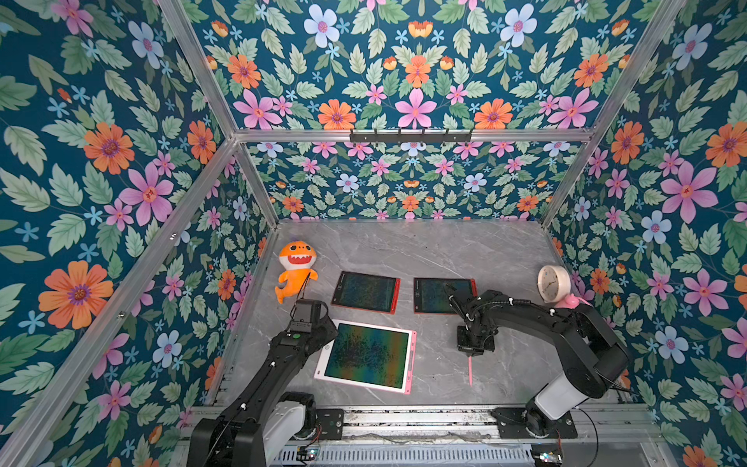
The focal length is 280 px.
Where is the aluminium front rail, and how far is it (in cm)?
(361, 423), 76.7 cm
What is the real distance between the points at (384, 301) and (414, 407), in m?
0.339
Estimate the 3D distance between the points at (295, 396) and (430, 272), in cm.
60.3
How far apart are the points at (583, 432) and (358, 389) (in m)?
0.603
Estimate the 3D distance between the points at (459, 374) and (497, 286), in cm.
35.4
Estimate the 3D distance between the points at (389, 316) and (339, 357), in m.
0.200
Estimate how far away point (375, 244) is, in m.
1.154
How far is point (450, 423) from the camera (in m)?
0.763
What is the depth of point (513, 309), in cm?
60.6
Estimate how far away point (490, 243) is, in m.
1.157
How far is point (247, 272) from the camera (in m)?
1.079
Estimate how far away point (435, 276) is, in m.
1.056
